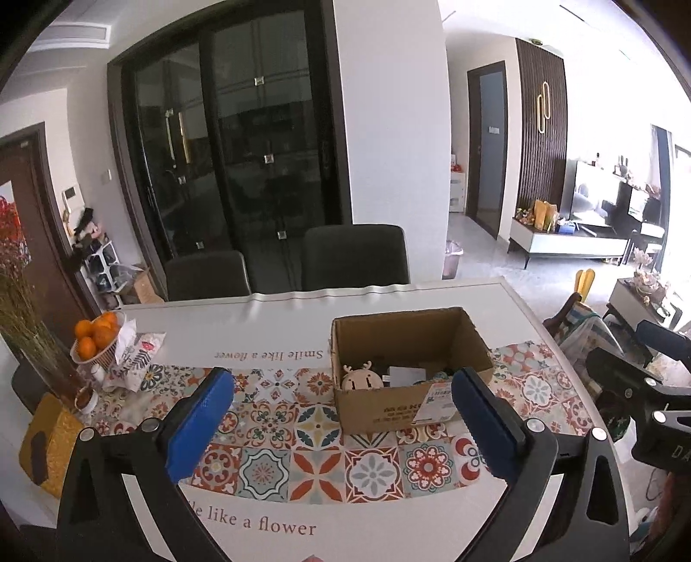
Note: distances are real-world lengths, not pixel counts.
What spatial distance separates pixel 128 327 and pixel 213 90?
4.726 feet

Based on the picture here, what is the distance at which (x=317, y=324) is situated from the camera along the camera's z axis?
67.5cm

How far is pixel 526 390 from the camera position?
43.3 centimetres

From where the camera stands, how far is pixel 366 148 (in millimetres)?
1290

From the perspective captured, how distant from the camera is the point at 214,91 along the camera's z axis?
3.636 ft

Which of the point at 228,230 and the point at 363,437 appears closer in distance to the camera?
the point at 363,437

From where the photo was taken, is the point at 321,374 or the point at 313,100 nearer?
the point at 321,374

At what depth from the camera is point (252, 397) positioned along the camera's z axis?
0.50 metres

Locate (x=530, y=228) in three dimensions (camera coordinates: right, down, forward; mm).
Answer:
(1774, -618, 1998)

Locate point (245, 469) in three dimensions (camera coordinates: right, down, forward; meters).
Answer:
(-0.169, 0.305, 0.366)

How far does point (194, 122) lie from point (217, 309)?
4.412ft

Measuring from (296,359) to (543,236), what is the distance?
2.49 metres

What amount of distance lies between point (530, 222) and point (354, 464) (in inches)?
103.95

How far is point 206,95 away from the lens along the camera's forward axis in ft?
3.66

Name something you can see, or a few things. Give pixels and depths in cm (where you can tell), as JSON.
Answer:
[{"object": "open cardboard box", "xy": [388, 407], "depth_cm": 36.0}, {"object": "white card", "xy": [404, 374], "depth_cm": 47.3}, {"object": "yellow box", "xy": [48, 445]}, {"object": "round pink deer-face toy", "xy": [363, 380], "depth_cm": 43.1}]

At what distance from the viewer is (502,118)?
2.53m

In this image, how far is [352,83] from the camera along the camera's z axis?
1070mm

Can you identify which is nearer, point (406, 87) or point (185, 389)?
point (185, 389)
